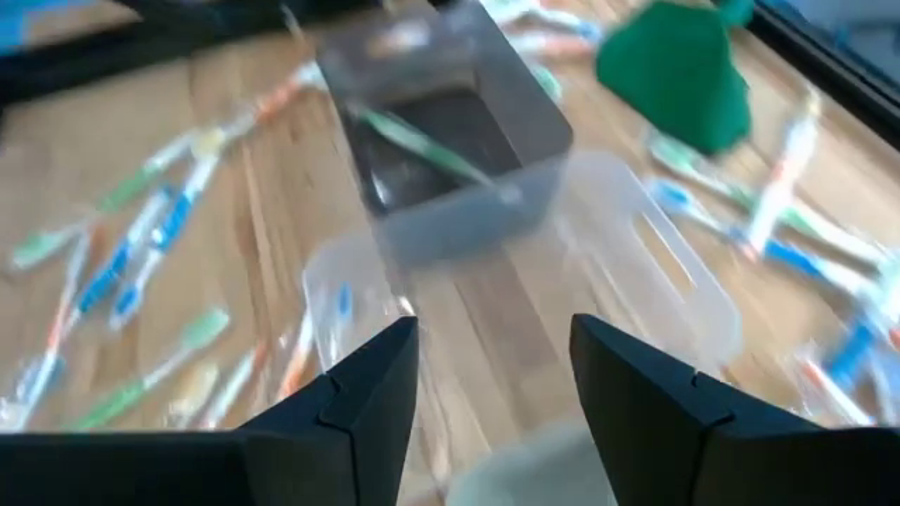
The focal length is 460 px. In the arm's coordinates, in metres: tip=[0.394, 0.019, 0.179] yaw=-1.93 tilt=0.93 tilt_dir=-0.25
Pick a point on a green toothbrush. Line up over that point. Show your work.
Green toothbrush: at (672, 153)
Spot straight below the gripper: (521, 452)
Gap right in the image ≈ 0.132 m
Gap up in the image ≈ 0.214 m
Image right, in the arm's axes = (cos(yaw), sin(yaw)) = (cos(-1.93), sin(-1.93)) = (-0.352, -0.936)
Image up, in the arm's axes = (-sin(yaw), cos(yaw)) = (0.936, -0.352)
Move = gap right * image right + gap up * image up = 0.132 * (-0.352, -0.936) + 0.214 * (0.936, -0.352) = (0.154, -0.199) m
Goal = tip + move = (0.394, 0.019) + (0.154, -0.199) = (0.548, -0.180) m
Length of the move = sqrt(0.154^2 + (-0.199)^2) = 0.252 m
Lined up to begin with (within 0.02 m)? 0.252 >= 0.02, so no
